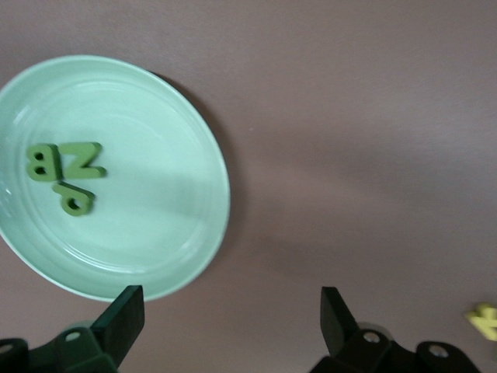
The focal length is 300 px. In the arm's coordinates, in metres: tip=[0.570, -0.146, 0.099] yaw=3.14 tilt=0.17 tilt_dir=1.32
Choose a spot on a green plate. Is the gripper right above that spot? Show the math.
Green plate: at (151, 232)
Going straight down, the gripper lands at: (244, 230)
Gap right in the picture ≈ -0.083 m
Gap up in the picture ≈ -0.001 m
Picture right, in the arm's axes = (cos(yaw), sin(yaw)) = (cos(3.14), sin(3.14)) = (-1.000, 0.002)
Picture up, in the arm's axes = (-sin(yaw), cos(yaw)) = (-0.002, -1.000)
Move = gap right × picture right + gap up × picture up = -0.083 × (-1.000, 0.002) + (-0.001) × (-0.002, -1.000) = (0.083, 0.001) m
Goal = tip + move = (0.570, -0.146) + (0.083, 0.001) = (0.653, -0.145) m
Length of the move = √(0.083² + 0.001²) = 0.083 m
Lined up (within 0.02 m)? 0.083 ≥ 0.02, so no
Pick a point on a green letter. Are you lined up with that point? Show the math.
Green letter: at (85, 151)
Going straight down, the gripper lands at: (244, 230)
Gap right in the picture ≈ -0.125 m
Gap up in the picture ≈ 0.073 m
Picture right, in the arm's axes = (cos(yaw), sin(yaw)) = (cos(3.14), sin(3.14)) = (-1.000, 0.002)
Picture up, in the arm's axes = (-sin(yaw), cos(yaw)) = (-0.002, -1.000)
Move = gap right × picture right + gap up × picture up = -0.125 × (-1.000, 0.002) + 0.073 × (-0.002, -1.000) = (0.125, -0.073) m
Goal = tip + move = (0.570, -0.146) + (0.125, -0.073) = (0.695, -0.219) m
Length of the move = √(0.125² + (-0.073)²) = 0.145 m
Lined up (within 0.02 m)? 0.145 ≥ 0.02, so no
